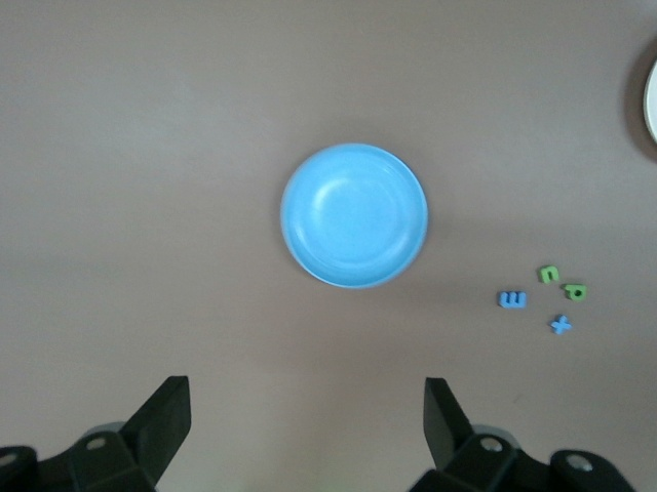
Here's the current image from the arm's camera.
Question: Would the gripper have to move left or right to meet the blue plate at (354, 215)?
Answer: Right

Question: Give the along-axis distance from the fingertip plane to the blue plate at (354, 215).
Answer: 41.5 centimeters

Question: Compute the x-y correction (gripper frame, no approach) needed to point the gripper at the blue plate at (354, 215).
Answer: 4.2 centimeters to the right, 7.6 centimeters up

